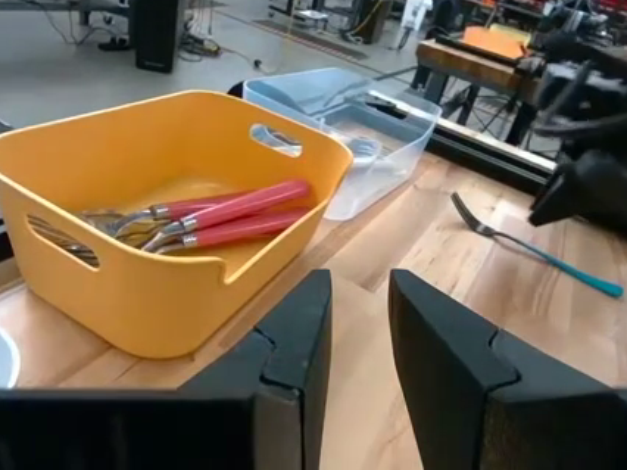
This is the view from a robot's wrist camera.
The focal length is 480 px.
1. Suppose I mirror this picture across its horizontal axis. Would the orange bin @ (159, 151) then appear on the left or right?
left
2. Is a left pan the correct fix for the orange bin @ (159, 151) being off-centre?
yes
